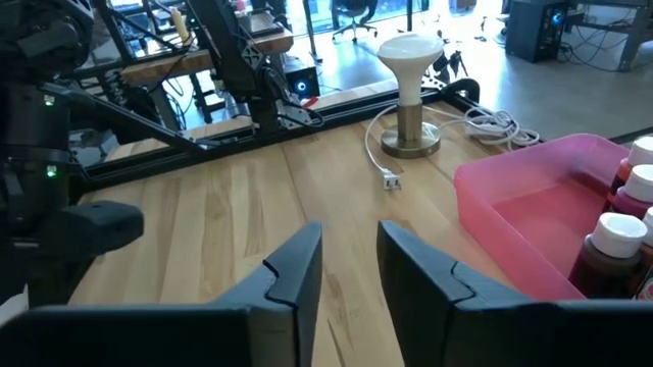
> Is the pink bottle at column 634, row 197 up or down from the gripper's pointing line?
down
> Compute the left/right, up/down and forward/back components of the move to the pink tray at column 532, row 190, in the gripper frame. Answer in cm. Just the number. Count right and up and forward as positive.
[25, -10, 29]
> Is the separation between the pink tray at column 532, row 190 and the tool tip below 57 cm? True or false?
true
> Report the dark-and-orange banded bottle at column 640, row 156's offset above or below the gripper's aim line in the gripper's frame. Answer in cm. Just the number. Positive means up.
-3
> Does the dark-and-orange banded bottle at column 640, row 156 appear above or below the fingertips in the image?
above
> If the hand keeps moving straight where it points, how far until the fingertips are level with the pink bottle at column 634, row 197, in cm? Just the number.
17
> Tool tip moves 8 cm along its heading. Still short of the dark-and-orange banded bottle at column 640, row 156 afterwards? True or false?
true
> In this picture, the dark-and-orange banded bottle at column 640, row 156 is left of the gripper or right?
right
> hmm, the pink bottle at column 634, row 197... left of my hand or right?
right
